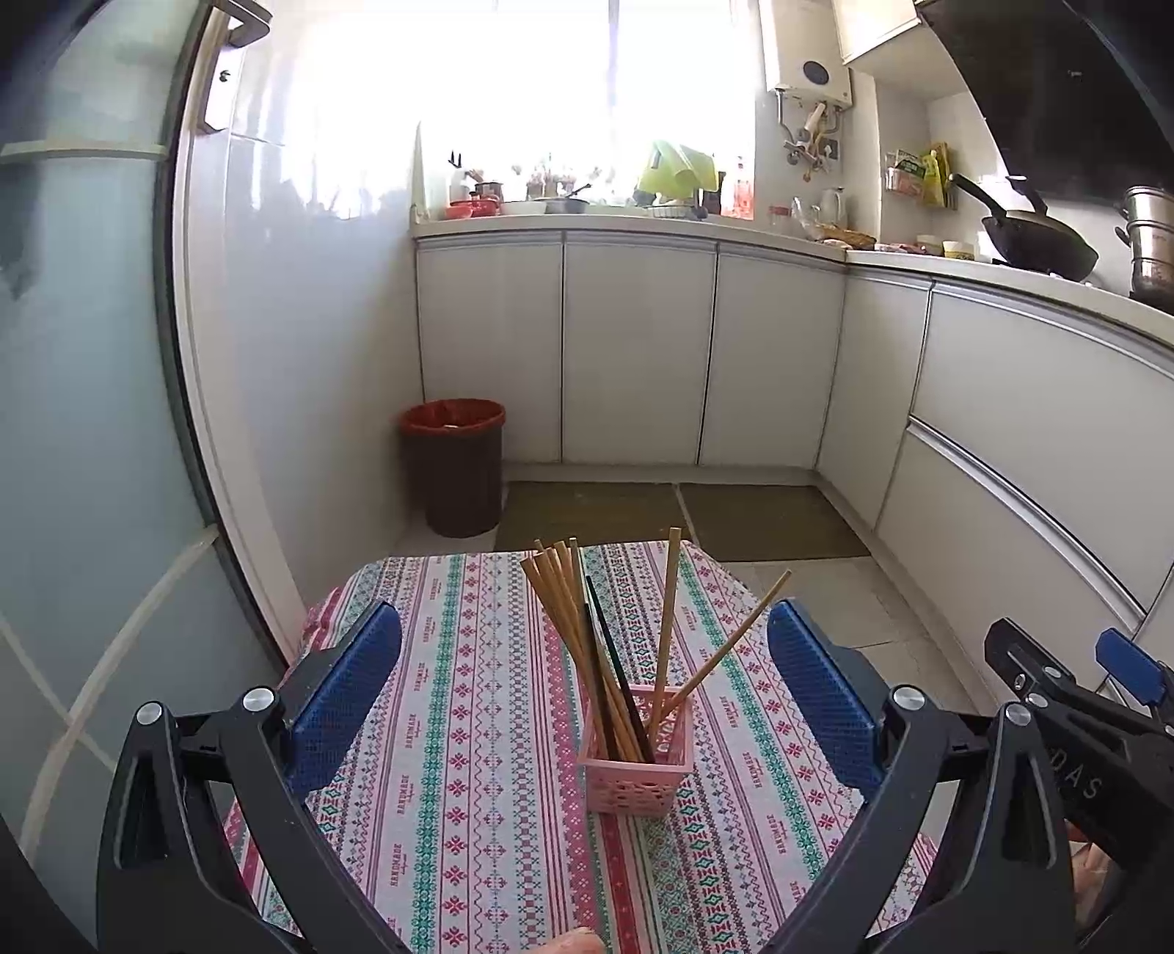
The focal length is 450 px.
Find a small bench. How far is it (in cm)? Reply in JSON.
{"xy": [456, 742], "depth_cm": 36.9}
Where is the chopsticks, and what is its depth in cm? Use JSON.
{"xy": [587, 646], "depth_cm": 29.6}
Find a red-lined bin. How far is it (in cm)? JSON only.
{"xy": [451, 466], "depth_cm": 105.1}
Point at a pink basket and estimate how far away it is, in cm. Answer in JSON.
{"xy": [636, 773], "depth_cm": 26.3}
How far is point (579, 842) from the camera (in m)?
0.28
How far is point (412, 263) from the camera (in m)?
1.05
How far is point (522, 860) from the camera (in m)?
0.27
